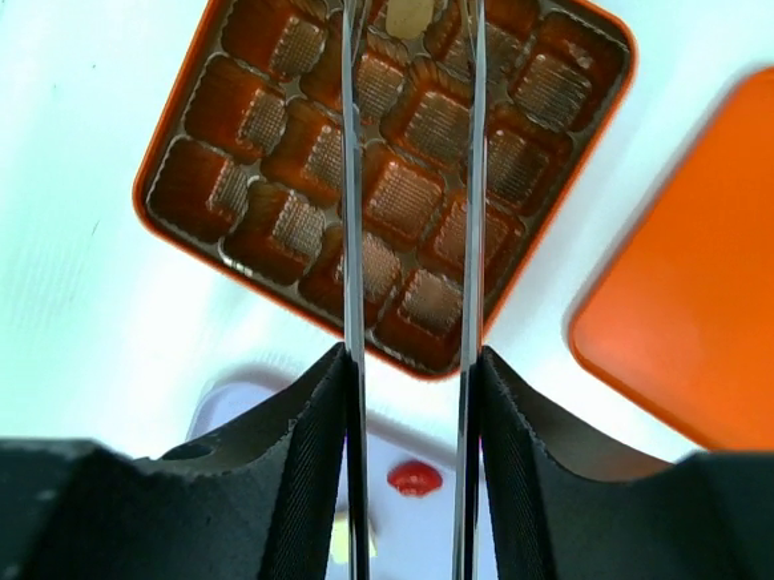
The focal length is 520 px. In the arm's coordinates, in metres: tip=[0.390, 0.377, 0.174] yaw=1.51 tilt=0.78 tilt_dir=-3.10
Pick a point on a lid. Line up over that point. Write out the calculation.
Lid: pixel (710, 321)
Going straight down, the gripper lands at: (443, 300)
Gap right in the picture ≈ 0.148 m
Gap up in the picture ≈ -0.010 m
Picture right, in the arm's axes = (cos(yaw), sin(yaw)) = (cos(1.51), sin(1.51)) = (0.061, 0.998)
Picture up, in the arm's axes = (-sin(yaw), cos(yaw)) = (-0.998, 0.061)
Move = gap right × picture right + gap up × picture up = 0.148 × (0.061, 0.998) + (-0.010) × (-0.998, 0.061) = (0.019, 0.147) m
New position = tip + move = (0.390, 0.377) + (0.019, 0.147) = (0.409, 0.524) m
Distance to move = √(0.019² + 0.147²) = 0.148 m
Lined up already (within 0.02 m)? 0.148 ≥ 0.02, so no
